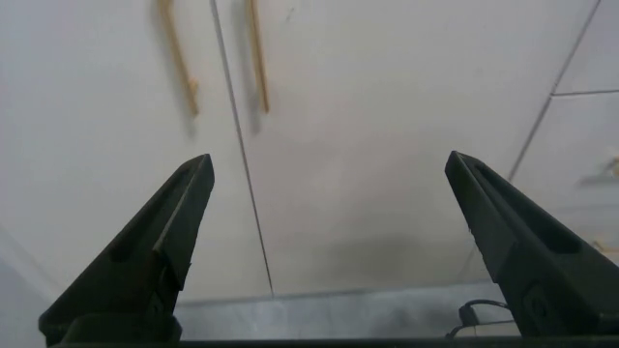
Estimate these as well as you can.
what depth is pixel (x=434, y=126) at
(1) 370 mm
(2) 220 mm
1

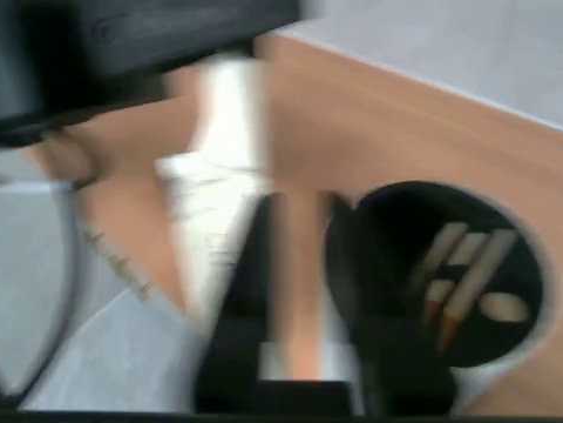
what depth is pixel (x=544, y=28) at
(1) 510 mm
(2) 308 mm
1

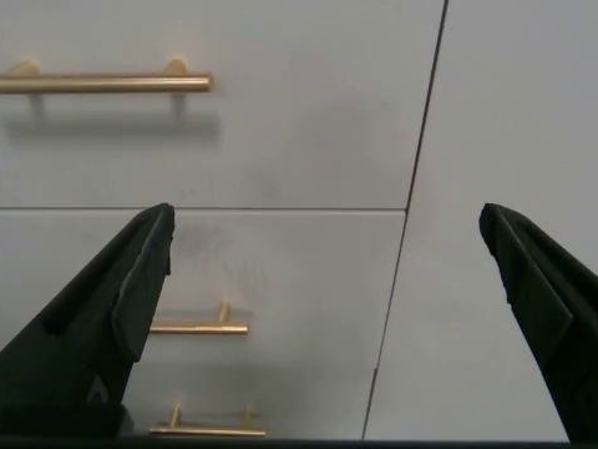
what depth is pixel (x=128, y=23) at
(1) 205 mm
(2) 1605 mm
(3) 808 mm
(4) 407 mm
1

